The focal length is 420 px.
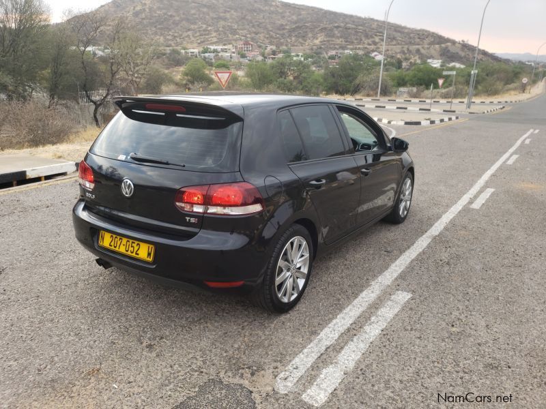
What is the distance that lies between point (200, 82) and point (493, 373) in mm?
51354

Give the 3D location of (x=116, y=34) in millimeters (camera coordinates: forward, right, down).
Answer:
(32688, -12253, -13321)

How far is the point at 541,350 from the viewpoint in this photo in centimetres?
275

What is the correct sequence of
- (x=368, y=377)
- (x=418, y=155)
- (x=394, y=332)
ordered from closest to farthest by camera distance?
1. (x=368, y=377)
2. (x=394, y=332)
3. (x=418, y=155)

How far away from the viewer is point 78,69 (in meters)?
32.0

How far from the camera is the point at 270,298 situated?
115 inches

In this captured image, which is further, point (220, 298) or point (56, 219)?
point (56, 219)

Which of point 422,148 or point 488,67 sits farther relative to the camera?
point 488,67

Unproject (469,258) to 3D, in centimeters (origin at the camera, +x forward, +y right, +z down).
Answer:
(427, 201, 55)

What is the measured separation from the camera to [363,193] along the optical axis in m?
3.96

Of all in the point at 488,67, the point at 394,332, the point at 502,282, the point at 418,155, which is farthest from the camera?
the point at 488,67

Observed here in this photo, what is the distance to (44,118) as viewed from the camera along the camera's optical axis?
36.6 ft

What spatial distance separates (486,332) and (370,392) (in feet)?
3.76

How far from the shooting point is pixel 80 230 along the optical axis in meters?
3.16

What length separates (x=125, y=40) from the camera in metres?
32.5

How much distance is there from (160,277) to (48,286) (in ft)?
4.30

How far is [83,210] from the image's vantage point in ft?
10.5

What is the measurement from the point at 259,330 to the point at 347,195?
1.43 metres

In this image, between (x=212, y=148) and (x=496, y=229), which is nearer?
(x=212, y=148)

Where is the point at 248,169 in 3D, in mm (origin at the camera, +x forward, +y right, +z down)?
(2701, -157, -227)

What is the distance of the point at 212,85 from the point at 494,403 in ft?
170

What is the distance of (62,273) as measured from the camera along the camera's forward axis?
12.0ft

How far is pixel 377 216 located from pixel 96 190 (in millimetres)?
2799
